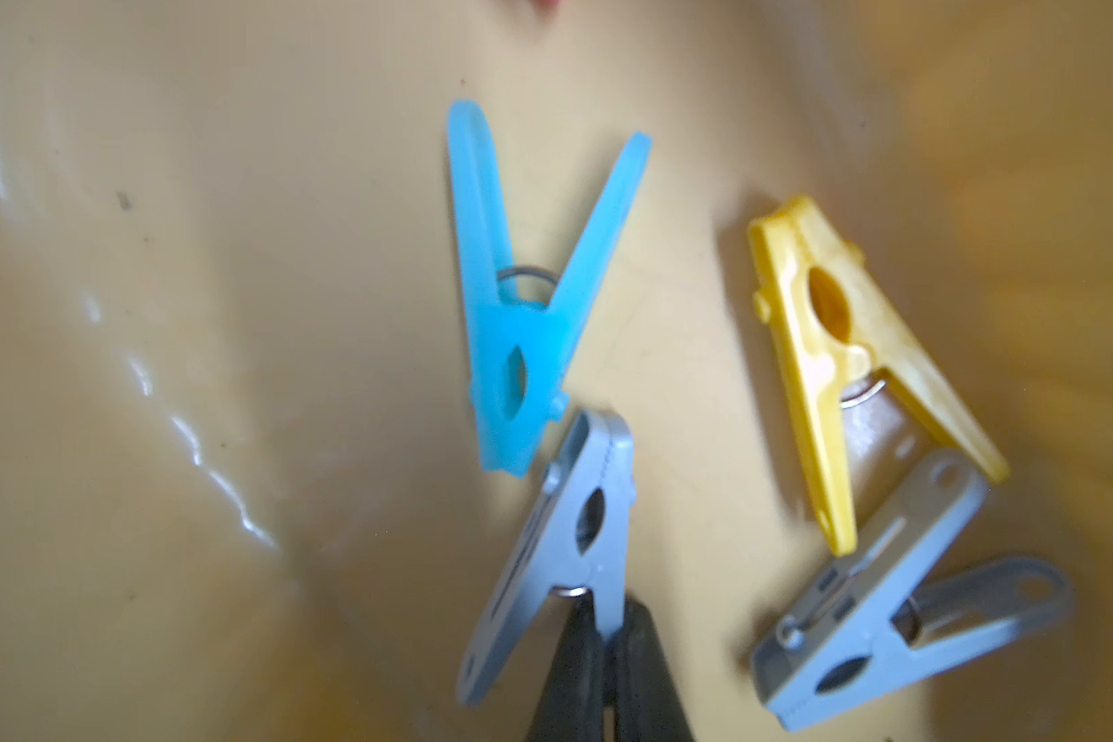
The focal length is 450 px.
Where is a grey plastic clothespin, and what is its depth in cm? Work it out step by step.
Location: (572, 550)
Endpoints: (515, 548), (623, 596)
Apparent span = √((623 − 515)² + (596 − 548)²) = 118 px
Physical span ≈ 2.1 cm
Depth = focal length × physical span / apparent span = 450 × 2.1 / 118 = 8.0 cm
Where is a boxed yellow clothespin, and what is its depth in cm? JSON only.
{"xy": [842, 336], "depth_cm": 7.3}
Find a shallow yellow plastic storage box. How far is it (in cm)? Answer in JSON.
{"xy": [242, 525], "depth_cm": 9.1}
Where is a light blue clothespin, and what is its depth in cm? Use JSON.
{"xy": [522, 336], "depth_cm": 7.4}
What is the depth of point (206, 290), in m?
0.084
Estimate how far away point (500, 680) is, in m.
0.096
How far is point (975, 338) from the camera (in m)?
0.075
